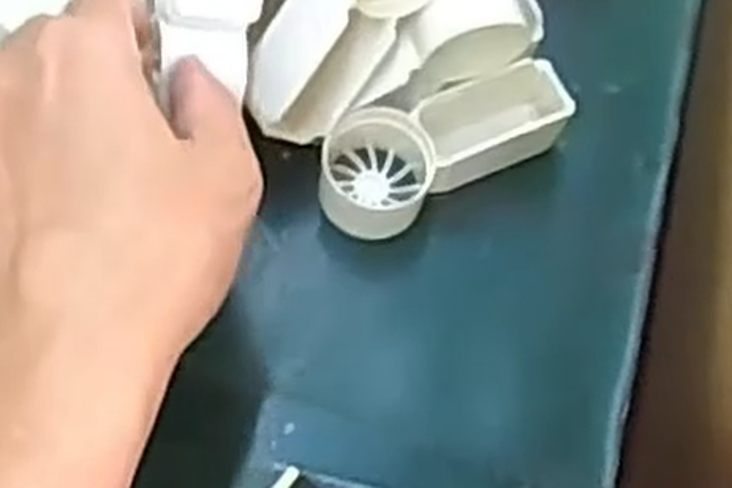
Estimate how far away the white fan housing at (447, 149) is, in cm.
46.1
